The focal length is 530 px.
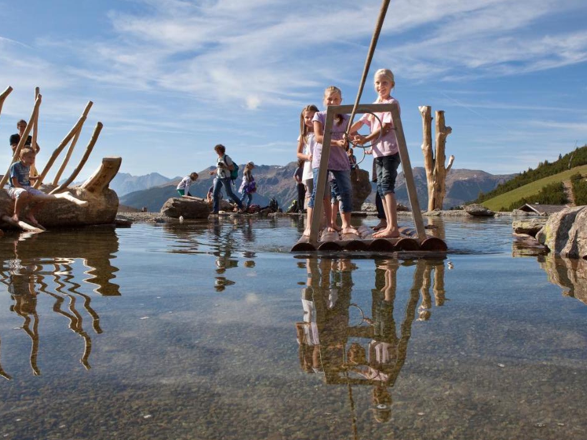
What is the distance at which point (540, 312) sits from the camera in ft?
10.5

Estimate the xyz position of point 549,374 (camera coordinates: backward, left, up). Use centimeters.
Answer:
(-214, -104, -62)

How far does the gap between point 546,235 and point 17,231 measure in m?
8.66

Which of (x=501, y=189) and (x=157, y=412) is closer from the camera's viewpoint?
(x=157, y=412)

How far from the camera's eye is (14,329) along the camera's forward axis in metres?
2.77

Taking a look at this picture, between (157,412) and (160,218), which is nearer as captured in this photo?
(157,412)

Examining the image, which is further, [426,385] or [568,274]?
[568,274]

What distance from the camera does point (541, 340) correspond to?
260 cm

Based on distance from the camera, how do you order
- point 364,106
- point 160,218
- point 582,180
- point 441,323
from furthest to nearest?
point 582,180 → point 160,218 → point 364,106 → point 441,323

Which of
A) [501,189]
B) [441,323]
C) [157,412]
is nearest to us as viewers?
[157,412]

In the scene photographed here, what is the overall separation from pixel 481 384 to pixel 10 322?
2.36 meters

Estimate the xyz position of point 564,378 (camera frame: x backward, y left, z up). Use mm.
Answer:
(-2084, -1074, -627)

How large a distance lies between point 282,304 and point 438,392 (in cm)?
162

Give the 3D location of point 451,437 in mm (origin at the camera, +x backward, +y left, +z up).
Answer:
(-1625, -481, -664)

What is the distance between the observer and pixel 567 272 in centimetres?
498

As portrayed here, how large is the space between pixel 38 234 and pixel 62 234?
1.22ft

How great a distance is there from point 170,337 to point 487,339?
5.14 ft

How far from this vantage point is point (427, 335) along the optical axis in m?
2.67

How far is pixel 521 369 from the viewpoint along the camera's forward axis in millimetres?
2191

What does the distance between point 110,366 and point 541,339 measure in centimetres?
203

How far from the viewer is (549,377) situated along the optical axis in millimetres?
2094

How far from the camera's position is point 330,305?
133 inches

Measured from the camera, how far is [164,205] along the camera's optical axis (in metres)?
16.2
